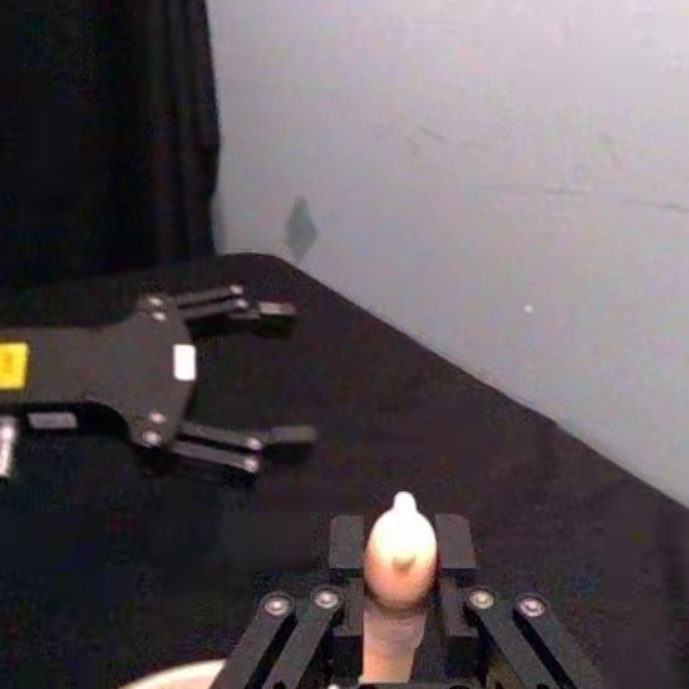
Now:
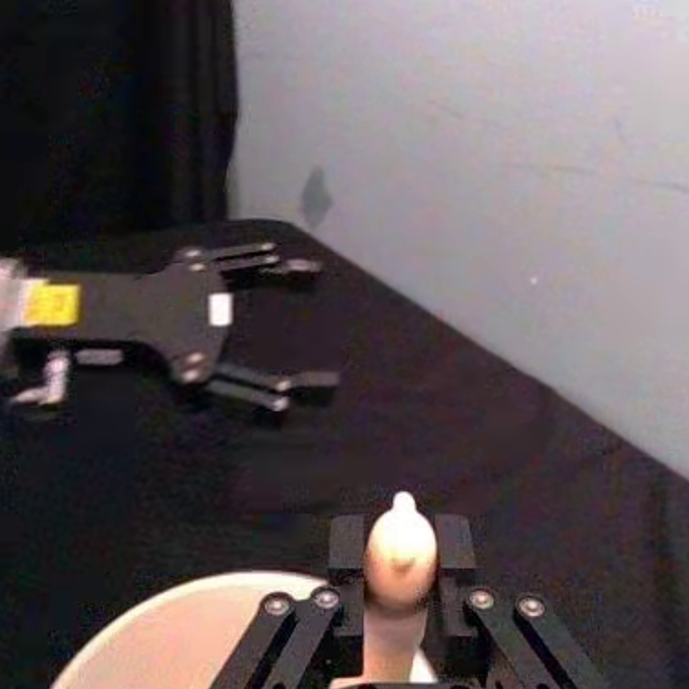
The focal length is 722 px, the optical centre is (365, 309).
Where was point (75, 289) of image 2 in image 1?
[25, 347]
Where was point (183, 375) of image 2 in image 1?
[144, 437]
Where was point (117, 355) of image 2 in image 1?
[72, 418]
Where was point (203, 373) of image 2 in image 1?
[166, 434]
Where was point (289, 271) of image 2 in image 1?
[261, 315]
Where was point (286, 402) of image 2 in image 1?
[258, 462]
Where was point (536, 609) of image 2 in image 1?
on the gripper
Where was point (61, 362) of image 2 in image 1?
[8, 430]
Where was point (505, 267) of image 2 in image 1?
[496, 295]
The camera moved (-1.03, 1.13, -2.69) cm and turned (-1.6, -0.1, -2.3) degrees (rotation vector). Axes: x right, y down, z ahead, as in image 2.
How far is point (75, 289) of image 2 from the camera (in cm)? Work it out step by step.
In image 1: (25, 347)
Lens distortion: small
With the camera's turn undone = (25, 347) rotated by (1.6, 0.1, 2.3) degrees = (26, 313)
Disparity in x = 26 − 75 = -49 px
Pixels from centre = 26 − 365 = -339 px
Depth = (focal length × move right − pixels from centre × move ahead) / disparity = (722 × (-1.03) − (-339) × (-2.69)) / (-49) = (-743.66 − 911.91) / (-49) = -1655.57 / (-49) = 33.8 cm
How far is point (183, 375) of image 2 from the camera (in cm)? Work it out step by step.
In image 1: (144, 437)
Lens distortion: small
With the camera's turn undone = (144, 437) rotated by (1.6, 0.1, 2.3) degrees = (142, 407)
Disparity in x = 142 − 183 = -41 px
Pixels from centre = 142 − 365 = -223 px
Depth = (focal length × move right − pixels from centre × move ahead) / disparity = (722 × (-1.03) − (-223) × (-2.69)) / (-41) = (-743.66 − 599.87) / (-41) = -1343.53 / (-41) = 32.8 cm
